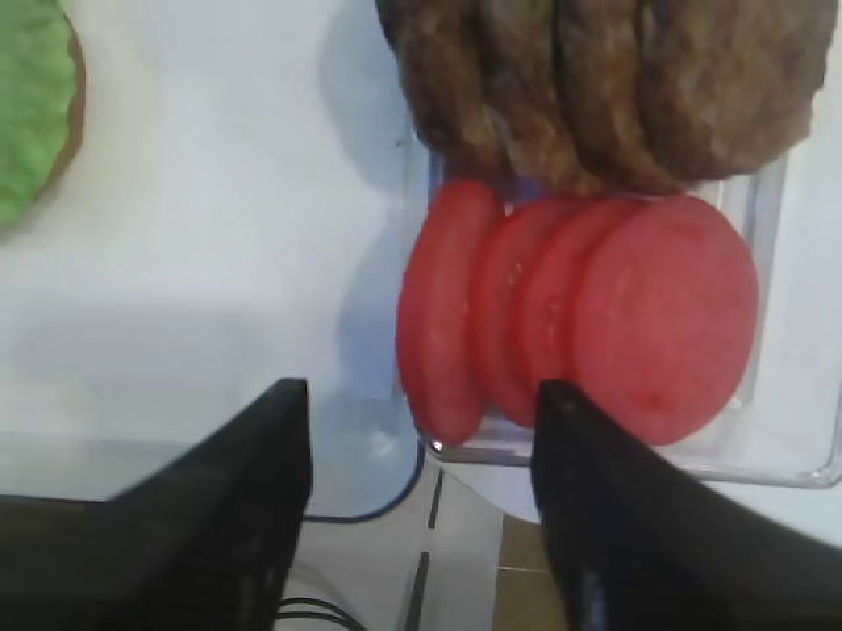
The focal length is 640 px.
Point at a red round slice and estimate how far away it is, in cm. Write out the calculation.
Position in the image: (509, 250)
Edge pixels: (492, 402), (535, 201)
Size in pixels = √((535 - 492)² + (402 - 201)²) = 206 px
Real size ≈ 6.5 cm
Distance = focal length × real size / size in pixels = 640 × 6.5 / 206 = 20.2 cm
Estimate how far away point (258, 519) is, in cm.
9.1
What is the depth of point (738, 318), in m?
0.228
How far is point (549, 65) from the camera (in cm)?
17.2
